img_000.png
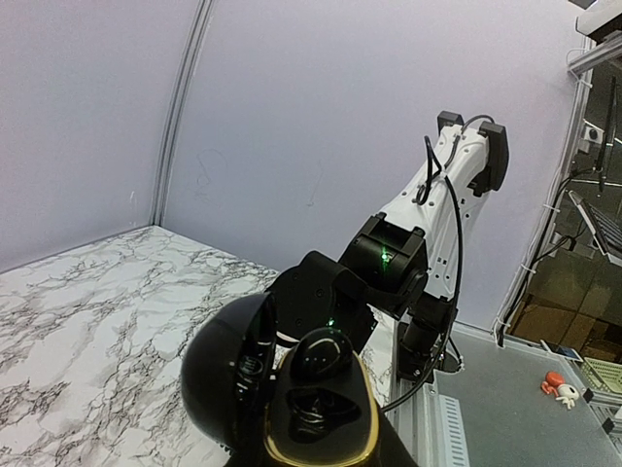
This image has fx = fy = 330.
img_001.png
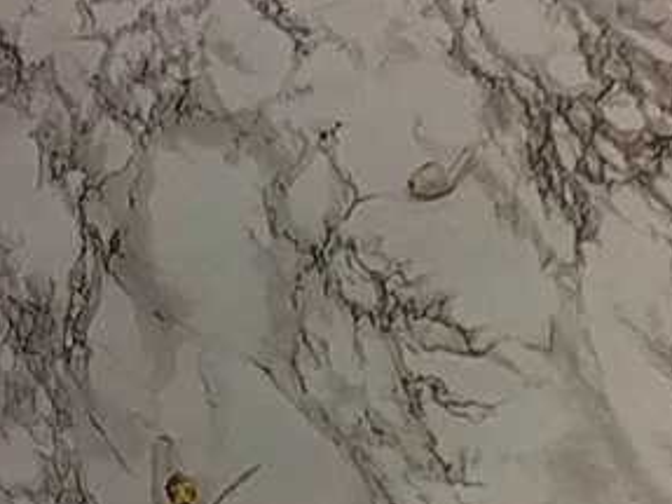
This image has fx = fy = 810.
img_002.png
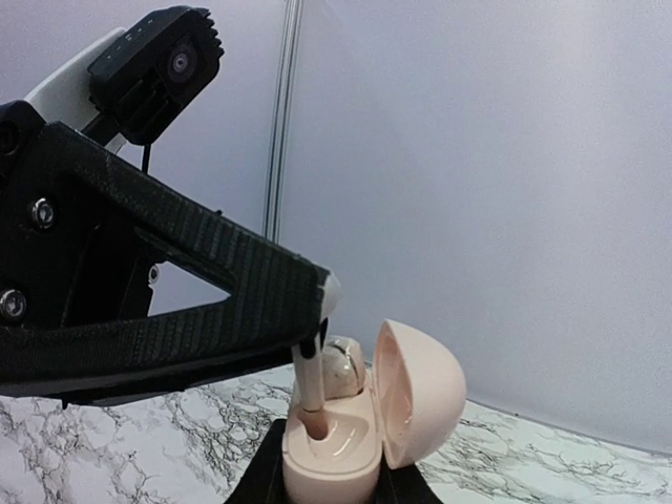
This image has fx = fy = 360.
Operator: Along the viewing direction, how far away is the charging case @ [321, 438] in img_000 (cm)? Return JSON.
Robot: {"value_cm": 6.3}
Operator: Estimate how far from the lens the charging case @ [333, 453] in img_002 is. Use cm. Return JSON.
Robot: {"value_cm": 6.4}
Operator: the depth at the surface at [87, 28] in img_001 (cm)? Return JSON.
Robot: {"value_cm": 47.1}
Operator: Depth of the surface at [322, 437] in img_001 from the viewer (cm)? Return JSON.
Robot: {"value_cm": 28.8}
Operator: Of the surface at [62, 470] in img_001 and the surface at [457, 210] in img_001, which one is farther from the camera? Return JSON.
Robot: {"value": "surface at [457, 210] in img_001"}
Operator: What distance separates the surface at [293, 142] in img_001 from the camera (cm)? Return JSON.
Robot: {"value_cm": 39.0}
